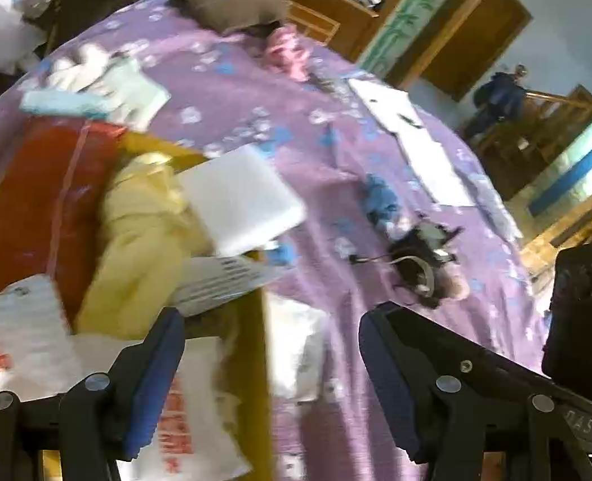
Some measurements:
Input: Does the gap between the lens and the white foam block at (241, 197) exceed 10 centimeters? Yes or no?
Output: Yes
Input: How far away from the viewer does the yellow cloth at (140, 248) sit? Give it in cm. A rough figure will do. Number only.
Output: 15
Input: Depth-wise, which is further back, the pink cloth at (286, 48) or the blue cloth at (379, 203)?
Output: pink cloth
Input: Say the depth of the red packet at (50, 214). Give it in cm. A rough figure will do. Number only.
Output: 16
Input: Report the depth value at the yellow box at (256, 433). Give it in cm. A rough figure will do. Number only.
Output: 17
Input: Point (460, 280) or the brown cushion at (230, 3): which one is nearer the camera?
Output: point (460, 280)
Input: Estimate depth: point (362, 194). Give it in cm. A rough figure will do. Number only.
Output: 41
